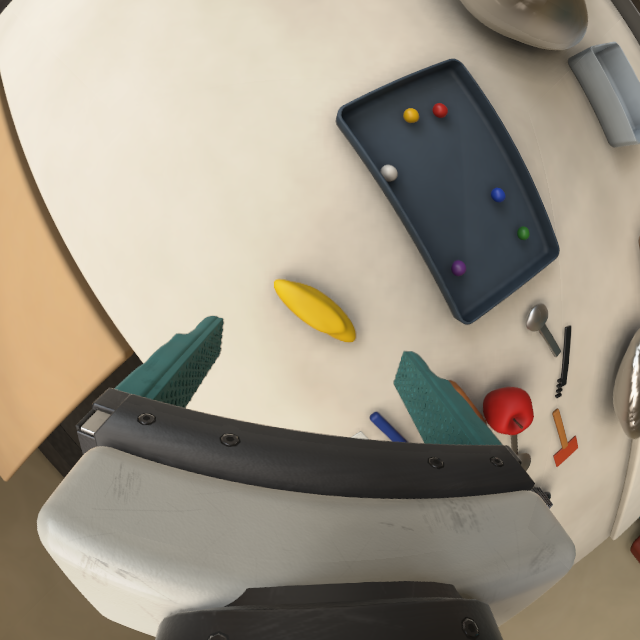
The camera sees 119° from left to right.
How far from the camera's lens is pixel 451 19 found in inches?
7.50

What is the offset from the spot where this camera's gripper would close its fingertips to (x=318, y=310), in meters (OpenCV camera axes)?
(0.004, -0.028, 0.065)

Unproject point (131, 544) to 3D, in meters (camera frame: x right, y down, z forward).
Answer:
(-0.028, 0.034, 0.031)

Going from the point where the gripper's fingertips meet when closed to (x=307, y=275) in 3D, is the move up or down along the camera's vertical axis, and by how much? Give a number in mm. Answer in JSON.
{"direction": "up", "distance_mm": 58}

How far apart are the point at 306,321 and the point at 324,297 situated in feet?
0.084

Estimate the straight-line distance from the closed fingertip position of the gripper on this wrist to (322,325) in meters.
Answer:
0.070

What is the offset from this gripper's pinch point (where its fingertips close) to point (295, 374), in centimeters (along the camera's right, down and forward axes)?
(-1.9, 3.2, 10.5)

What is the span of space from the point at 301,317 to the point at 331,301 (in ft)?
0.097

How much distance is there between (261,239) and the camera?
25.4cm

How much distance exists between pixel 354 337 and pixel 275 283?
3.25 inches

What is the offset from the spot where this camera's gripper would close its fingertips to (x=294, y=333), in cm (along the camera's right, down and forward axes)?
(-1.8, -0.8, 9.3)

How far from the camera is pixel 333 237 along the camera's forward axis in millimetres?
256

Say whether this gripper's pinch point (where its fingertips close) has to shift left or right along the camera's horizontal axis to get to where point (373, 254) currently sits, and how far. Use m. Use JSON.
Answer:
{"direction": "right", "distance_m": 0.051}

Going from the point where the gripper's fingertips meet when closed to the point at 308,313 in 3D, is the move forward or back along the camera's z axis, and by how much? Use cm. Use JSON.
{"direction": "forward", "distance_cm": 6.5}

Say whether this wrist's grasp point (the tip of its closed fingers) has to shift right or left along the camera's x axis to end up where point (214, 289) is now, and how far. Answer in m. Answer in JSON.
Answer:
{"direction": "left", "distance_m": 0.090}

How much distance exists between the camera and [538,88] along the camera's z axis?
21.1cm

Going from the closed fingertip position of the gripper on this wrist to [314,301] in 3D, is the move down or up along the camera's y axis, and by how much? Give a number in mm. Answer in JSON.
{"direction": "up", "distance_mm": 35}

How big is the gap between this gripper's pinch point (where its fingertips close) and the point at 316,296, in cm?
7.7

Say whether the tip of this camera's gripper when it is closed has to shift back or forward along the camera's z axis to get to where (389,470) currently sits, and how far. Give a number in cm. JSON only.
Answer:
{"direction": "back", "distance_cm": 12.1}

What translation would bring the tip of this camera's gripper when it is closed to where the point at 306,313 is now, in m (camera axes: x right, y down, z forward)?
(-0.006, -0.025, 0.065)
